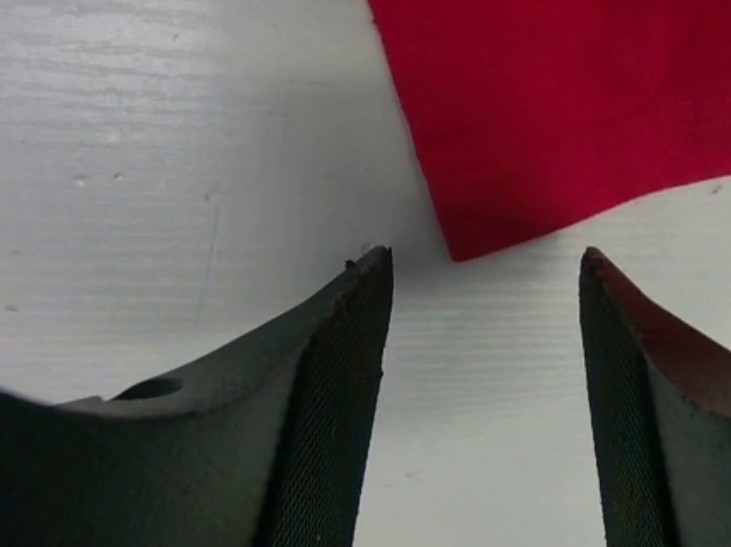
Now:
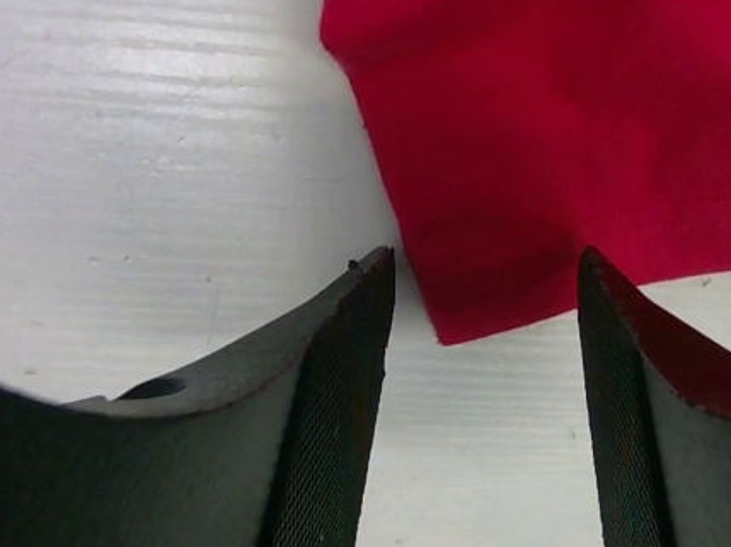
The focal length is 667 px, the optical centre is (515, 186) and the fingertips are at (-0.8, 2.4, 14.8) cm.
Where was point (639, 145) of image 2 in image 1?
[656, 41]
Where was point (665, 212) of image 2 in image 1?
[682, 109]
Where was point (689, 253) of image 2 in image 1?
[705, 153]
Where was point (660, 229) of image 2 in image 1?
[677, 128]
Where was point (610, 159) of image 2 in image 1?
[627, 57]
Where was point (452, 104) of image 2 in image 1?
out of view
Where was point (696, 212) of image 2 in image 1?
[714, 107]
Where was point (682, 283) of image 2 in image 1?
[695, 189]
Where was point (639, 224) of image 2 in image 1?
[656, 124]
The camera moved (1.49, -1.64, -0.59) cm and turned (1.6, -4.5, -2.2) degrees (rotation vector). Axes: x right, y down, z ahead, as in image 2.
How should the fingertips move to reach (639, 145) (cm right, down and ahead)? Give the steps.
In image 1: (656, 41)
Lens distortion: small
Corrected for the turn = (656, 41) rotated by (-1.6, 4.5, 2.2) degrees = (716, 64)
Parallax in y = 64 - 145 = -81 px
Pixels from centre = 64 - 186 = -122 px
Depth = (focal length × move down - pixels from centre × move ahead) / parallax = (667 × (-1.64) - (-122) × (-0.59)) / (-81) = (-1093.88 - 71.98) / (-81) = -1165.86 / (-81) = 14.4 cm
Right of the camera = (x - centre x) × depth / focal length = (639 - 515) × 14.4 / 667 = 2.7 cm
Down from the camera = (y - centre y) × depth / focal length = (145 - 186) × 14.4 / 667 = -0.9 cm
Offset = (right, down, depth) - fingertips = (2.7, -0.9, 14.4) - (-0.8, 2.4, 14.8) = (3.5, -3.3, -0.4) cm
Would closing now pinch that exact spot? no
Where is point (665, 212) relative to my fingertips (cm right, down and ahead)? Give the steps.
In image 1: (682, 109)
Lens distortion: small
Corrected for the turn = (682, 109) rotated by (-1.6, 4.5, 2.2) degrees = (741, 134)
Parallax in y = 134 - 212 = -78 px
Pixels from centre = 134 - 186 = -52 px
Depth = (focal length × move down - pixels from centre × move ahead) / parallax = (667 × (-1.64) - (-52) × (-0.59)) / (-78) = (-1093.88 - 30.68) / (-78) = -1124.56 / (-78) = 14.4 cm
Right of the camera = (x - centre x) × depth / focal length = (665 - 515) × 14.4 / 667 = 3.2 cm
Down from the camera = (y - centre y) × depth / focal length = (212 - 186) × 14.4 / 667 = 0.6 cm
Offset = (right, down, depth) - fingertips = (3.2, 0.6, 14.4) - (-0.8, 2.4, 14.8) = (4.0, -1.8, -0.4) cm
Would closing now pinch that exact spot? maybe
